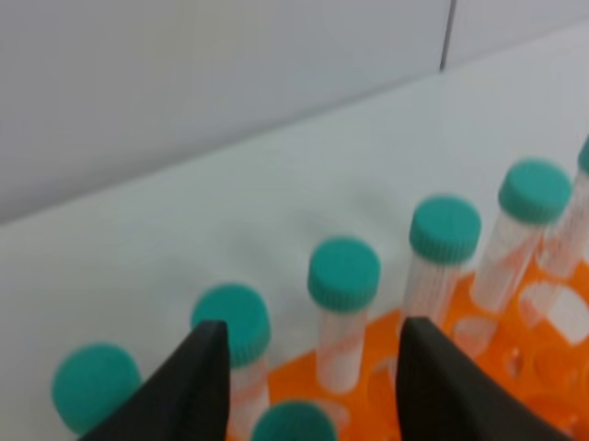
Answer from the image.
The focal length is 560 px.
Input: If you stretched a string from the point at <245, 149> straight to the point at <489, 189>, how long would it be?
Output: 15.5 cm
Input: Would the point at <460, 244> be farther from the viewpoint than the point at <147, 24>?
Output: nope
Input: Tell me the distance between the camera and the point at <489, 189>.
Output: 34.1 cm
Input: Is the separation between the point at <363, 378> and the camera under 10 cm?
Output: nope
